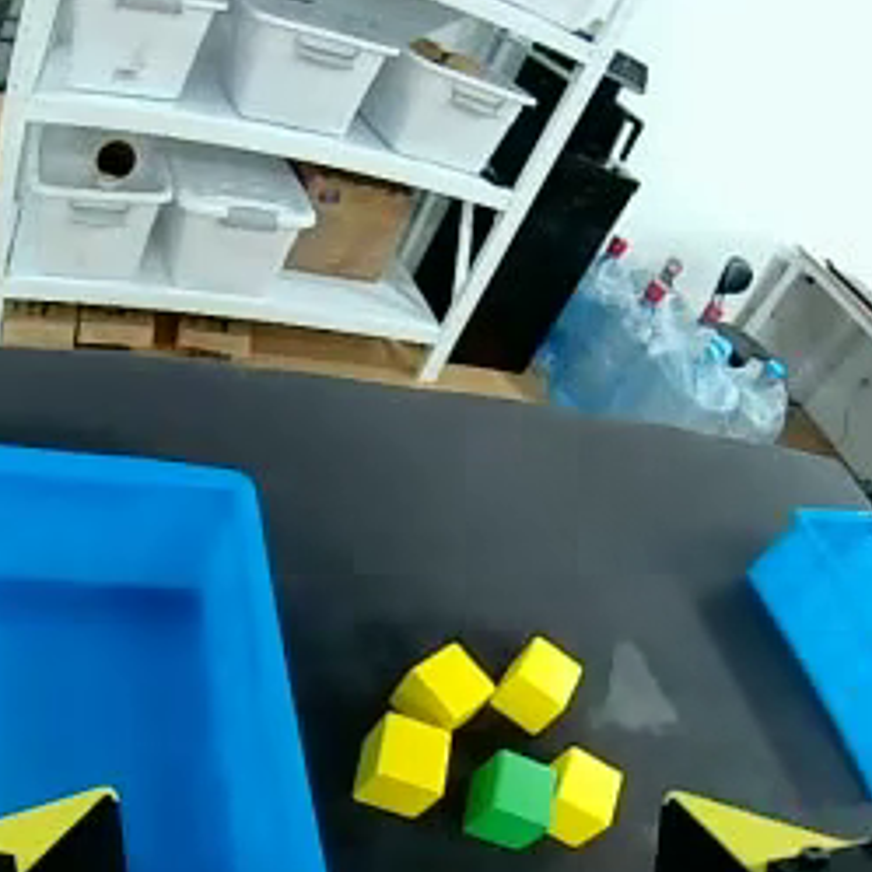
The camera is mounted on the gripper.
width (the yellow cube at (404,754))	3.7 cm
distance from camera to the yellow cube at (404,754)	29.0 cm
